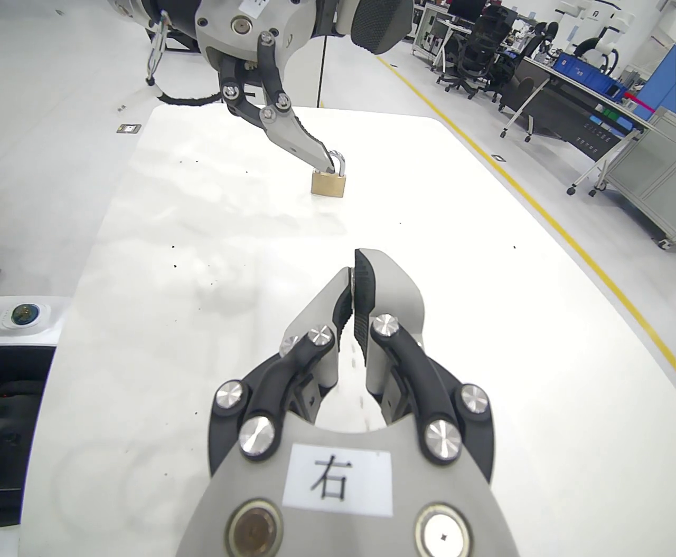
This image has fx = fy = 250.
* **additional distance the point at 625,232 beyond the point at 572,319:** 1725 millimetres.
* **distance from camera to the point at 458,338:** 245 millimetres.
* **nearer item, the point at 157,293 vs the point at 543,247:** The point at 157,293.
